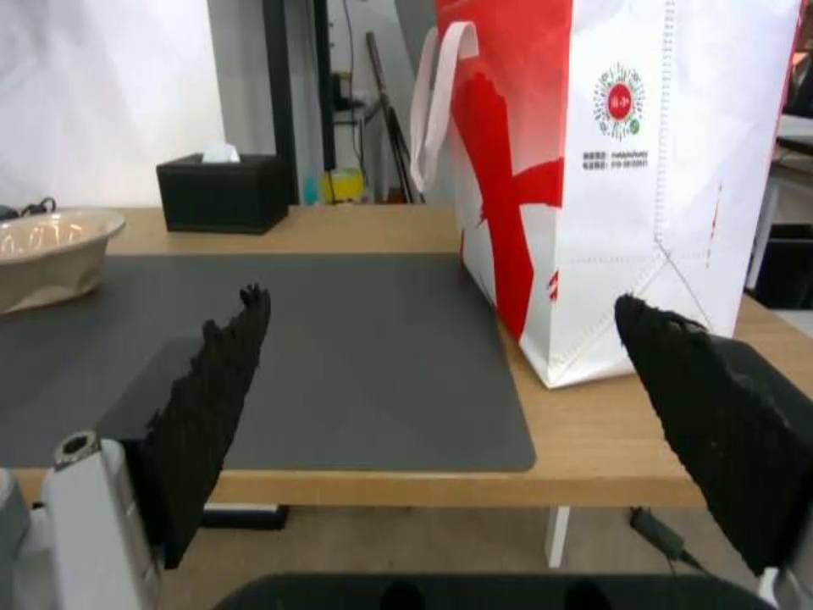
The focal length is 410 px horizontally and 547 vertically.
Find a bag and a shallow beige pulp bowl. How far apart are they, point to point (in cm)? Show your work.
Bag: at (611, 130), depth ≈ 34.3 cm
Shallow beige pulp bowl: at (52, 252), depth ≈ 48.7 cm
Offset across the image ≈ 60.1 cm
Depth offset = 48.7 - 34.3 = 14.4 cm
Distance = √(offset across the image² + depth offset²) = √(60.1² + 14.4²) = 61.8 cm
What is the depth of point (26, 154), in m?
0.923
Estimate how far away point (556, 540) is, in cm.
115.2
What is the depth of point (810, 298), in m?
1.305
